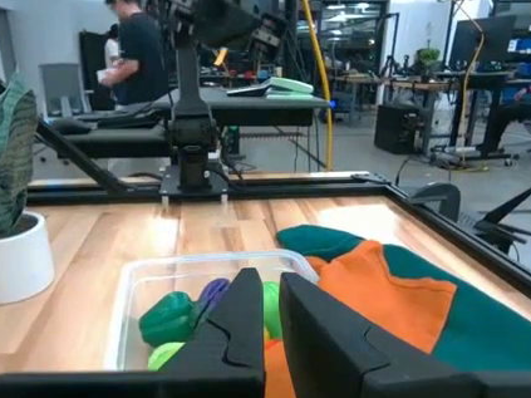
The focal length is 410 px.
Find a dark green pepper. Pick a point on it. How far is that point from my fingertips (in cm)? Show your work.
Where the fingertips would meet: pixel (264, 289), depth ≈ 10.9 cm
Dark green pepper: pixel (166, 322), depth ≈ 34.7 cm
Forward = object depth - fingertip depth = 34.7 - 10.9 = 23.8 cm
Right of the fingertips ≈ -6.0 cm
Down from the fingertips ≈ 6.8 cm
Straight-line distance = sqrt(forward^2 + right^2 + down^2) = sqrt(23.8^2 + (-6.0)^2 + 6.8^2) = 25.5 cm
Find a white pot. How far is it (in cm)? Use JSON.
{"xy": [6, 265], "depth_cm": 43.0}
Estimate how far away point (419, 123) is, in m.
4.87
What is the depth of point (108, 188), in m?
0.75
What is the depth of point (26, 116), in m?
0.38
